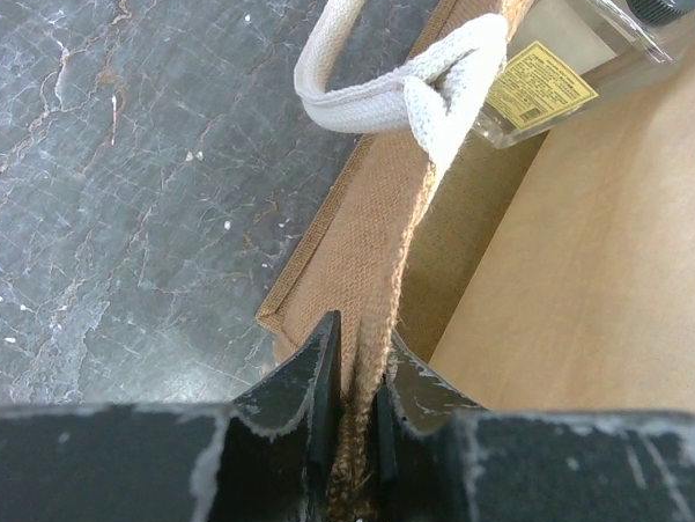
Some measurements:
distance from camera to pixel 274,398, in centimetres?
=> The depth is 8.0 centimetres.
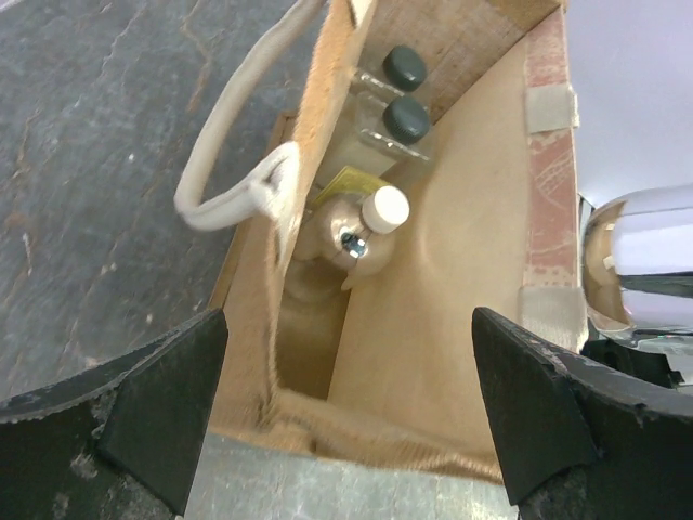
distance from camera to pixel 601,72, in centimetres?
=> The depth is 57.0 centimetres.
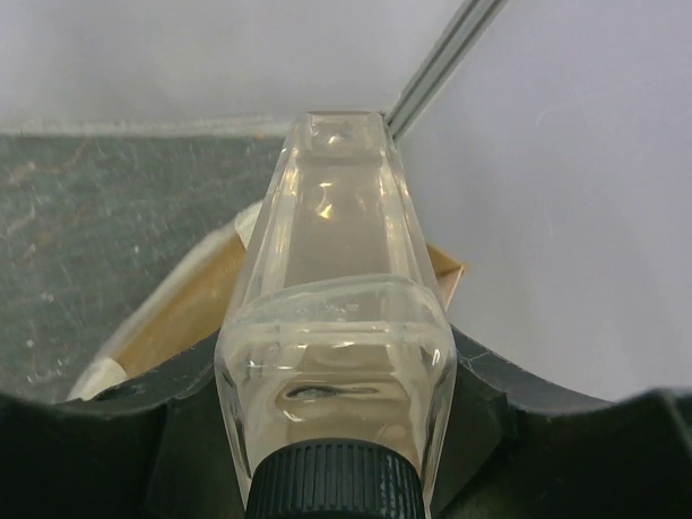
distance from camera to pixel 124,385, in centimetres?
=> The depth is 8.1 centimetres.
